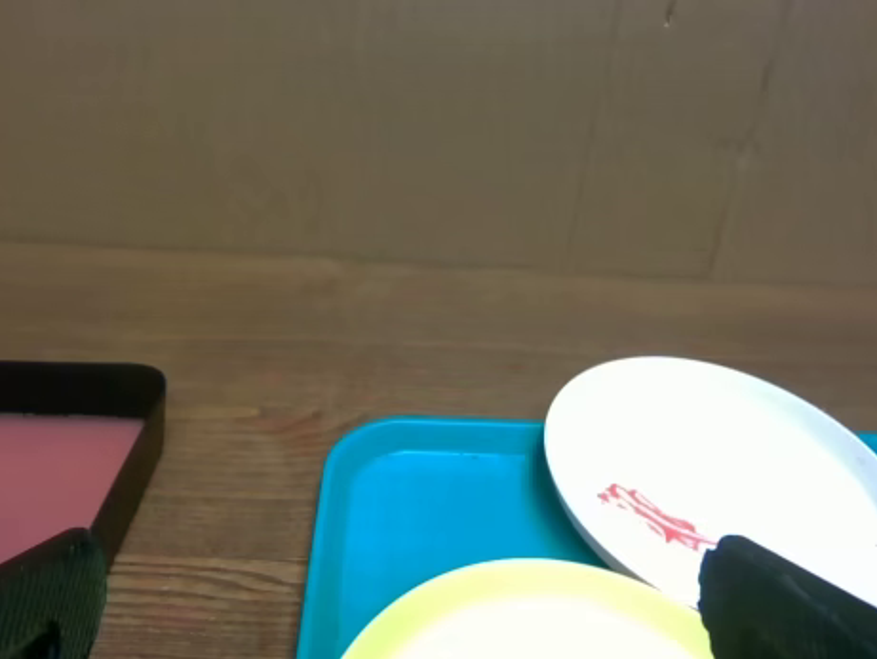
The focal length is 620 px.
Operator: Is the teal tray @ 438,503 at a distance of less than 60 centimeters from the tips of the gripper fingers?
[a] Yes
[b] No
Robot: a
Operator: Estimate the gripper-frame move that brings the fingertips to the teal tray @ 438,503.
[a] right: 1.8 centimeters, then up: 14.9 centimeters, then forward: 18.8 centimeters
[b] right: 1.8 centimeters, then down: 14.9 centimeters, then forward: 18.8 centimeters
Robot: b
